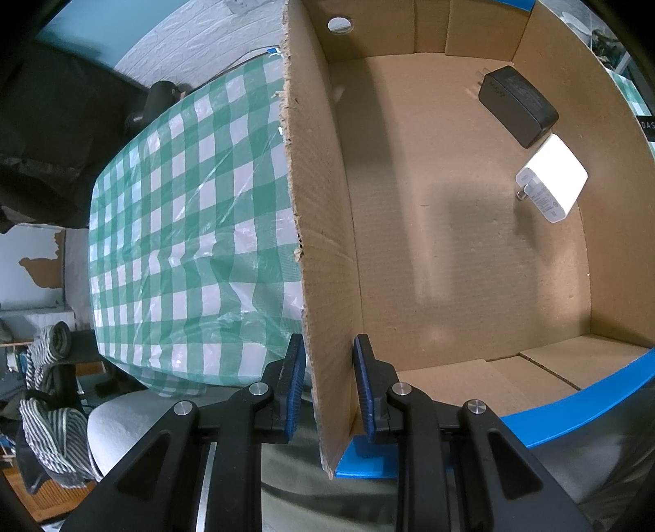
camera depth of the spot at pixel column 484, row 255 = 6.4 in
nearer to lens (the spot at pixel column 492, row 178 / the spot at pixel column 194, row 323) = the spot at pixel column 492, row 178
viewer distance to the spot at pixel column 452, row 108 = 6.6 in
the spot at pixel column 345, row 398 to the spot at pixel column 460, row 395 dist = 2.9 in
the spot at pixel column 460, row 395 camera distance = 4.8 in
